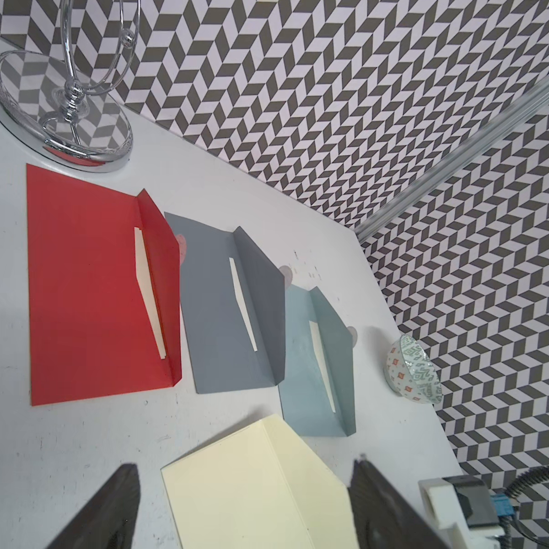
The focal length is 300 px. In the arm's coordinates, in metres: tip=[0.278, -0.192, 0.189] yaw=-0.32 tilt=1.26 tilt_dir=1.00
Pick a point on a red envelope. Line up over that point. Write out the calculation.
Red envelope: at (95, 355)
Spot straight below the gripper: (69, 525)
Error right in the image ≈ -0.015 m, after correcting for the viewing angle (in raw pixels, the point is right of the landing spot)
Error up in the image ≈ 0.112 m
Image right, in the arm's axes = (cos(yaw), sin(yaw)) = (cos(-0.32), sin(-0.32)) = (0.949, -0.315)
Image up, in the arm's axes = (-sin(yaw), cos(yaw)) = (0.315, 0.949)
Move = error right × image right + error up × image up = -0.015 × (0.949, -0.315) + 0.112 × (0.315, 0.949) = (0.021, 0.111) m
Target = tip + move = (0.278, -0.192) + (0.021, 0.111) = (0.299, -0.081) m
Distance to move = √(0.021² + 0.111²) = 0.113 m
Lined up before moving (within 0.02 m)? 0.113 ≥ 0.02, so no
